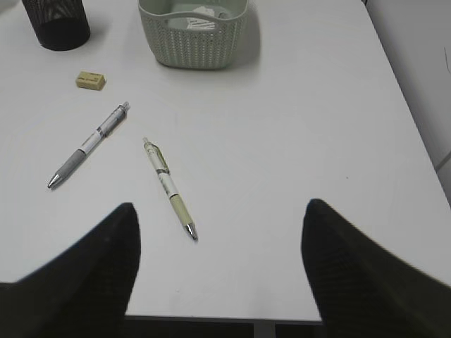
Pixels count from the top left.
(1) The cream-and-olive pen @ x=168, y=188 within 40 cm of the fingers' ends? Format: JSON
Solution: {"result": true}
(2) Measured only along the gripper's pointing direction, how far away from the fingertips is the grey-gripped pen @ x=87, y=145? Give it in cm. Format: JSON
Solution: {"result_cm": 28.1}
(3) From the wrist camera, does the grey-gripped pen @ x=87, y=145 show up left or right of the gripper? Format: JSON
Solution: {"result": "left"}
